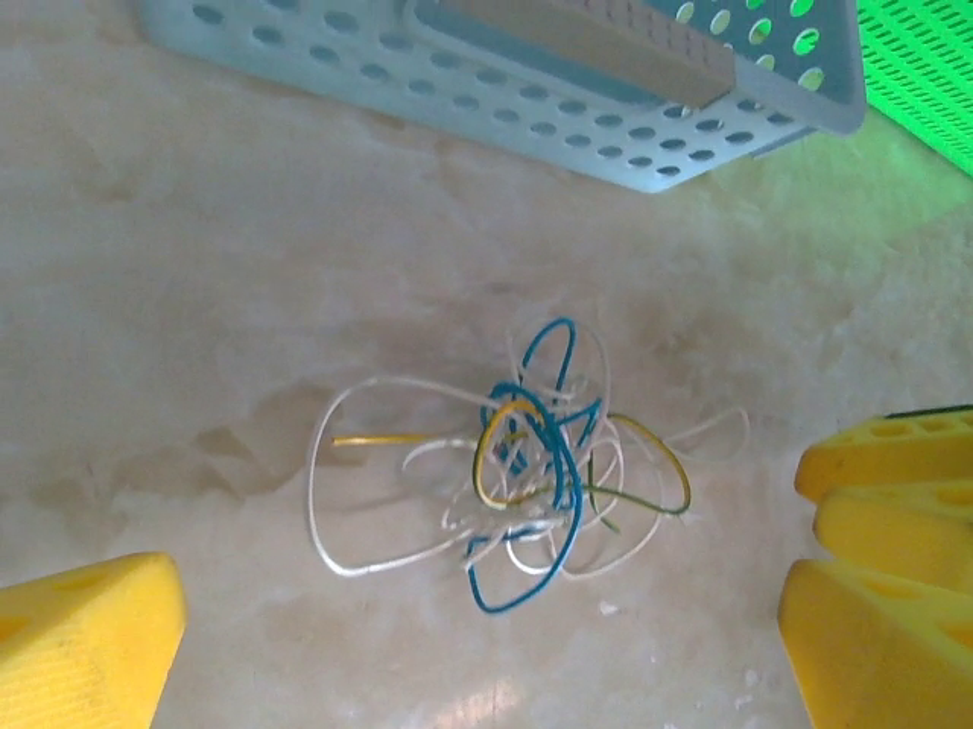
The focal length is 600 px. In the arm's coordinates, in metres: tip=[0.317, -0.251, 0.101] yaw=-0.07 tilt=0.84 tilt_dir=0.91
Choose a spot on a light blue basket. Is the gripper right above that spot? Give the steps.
Light blue basket: pixel (406, 59)
Going straight down, the gripper lands at: (318, 547)
Gap right in the picture: about 0.004 m
Gap up in the picture: about 0.131 m
Picture right, in the arm's axes = (cos(yaw), sin(yaw)) = (cos(-0.07), sin(-0.07)) = (0.998, -0.070)
Picture up, in the arm's axes = (-sin(yaw), cos(yaw)) = (0.070, 0.998)
Move = gap right * picture right + gap up * picture up = 0.004 * (0.998, -0.070) + 0.131 * (0.070, 0.998) = (0.013, 0.130) m
Target = tip + move = (0.317, -0.251) + (0.013, 0.130) = (0.330, -0.121) m
Length of the move = sqrt(0.013^2 + 0.130^2) = 0.131 m
Lined up (within 0.02 m)? 0.131 >= 0.02, so no
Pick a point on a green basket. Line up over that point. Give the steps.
Green basket: pixel (917, 41)
Going straight down, the gripper lands at: (318, 547)
Gap right in the picture: about 0.258 m
Gap up in the picture: about 0.232 m
Picture right, in the arm's axes = (cos(yaw), sin(yaw)) = (cos(-0.07), sin(-0.07)) = (0.998, -0.070)
Picture up, in the arm's axes = (-sin(yaw), cos(yaw)) = (0.070, 0.998)
Move = gap right * picture right + gap up * picture up = 0.258 * (0.998, -0.070) + 0.232 * (0.070, 0.998) = (0.274, 0.213) m
Target = tip + move = (0.317, -0.251) + (0.274, 0.213) = (0.591, -0.038) m
Length of the move = sqrt(0.274^2 + 0.213^2) = 0.347 m
Lined up already (within 0.02 m)? 0.347 >= 0.02, so no
